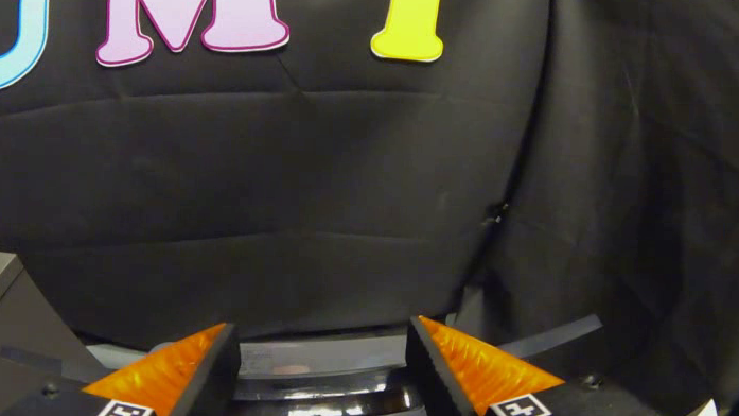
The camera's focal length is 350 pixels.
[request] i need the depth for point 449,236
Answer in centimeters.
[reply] 86.9 centimeters
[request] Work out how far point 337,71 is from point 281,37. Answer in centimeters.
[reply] 12.5 centimeters
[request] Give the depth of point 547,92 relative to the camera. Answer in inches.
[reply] 27.0 inches
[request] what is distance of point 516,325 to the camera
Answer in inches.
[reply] 33.1 inches
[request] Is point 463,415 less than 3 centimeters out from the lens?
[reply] nope
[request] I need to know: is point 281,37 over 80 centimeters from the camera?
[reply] nope
